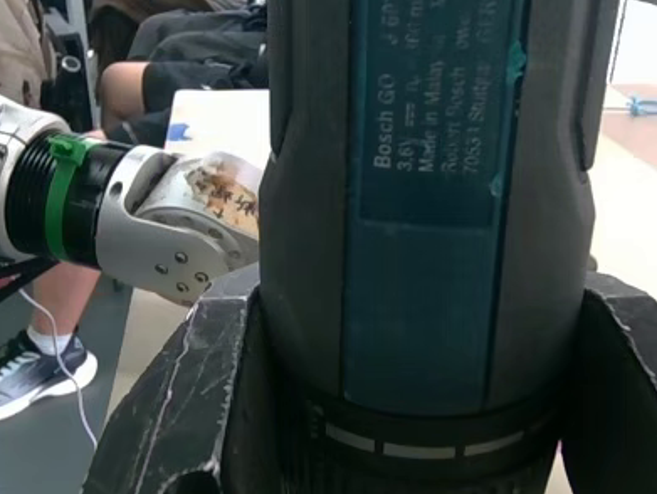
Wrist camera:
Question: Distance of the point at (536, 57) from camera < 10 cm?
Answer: Yes

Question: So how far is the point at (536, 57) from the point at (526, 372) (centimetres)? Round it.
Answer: ~3 cm

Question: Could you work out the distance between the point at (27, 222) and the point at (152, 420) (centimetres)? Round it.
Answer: ~23 cm

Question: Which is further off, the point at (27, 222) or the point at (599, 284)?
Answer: The point at (27, 222)

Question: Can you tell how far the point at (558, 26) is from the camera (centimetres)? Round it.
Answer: ~6 cm

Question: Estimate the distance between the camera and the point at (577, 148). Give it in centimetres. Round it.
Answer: ~6 cm

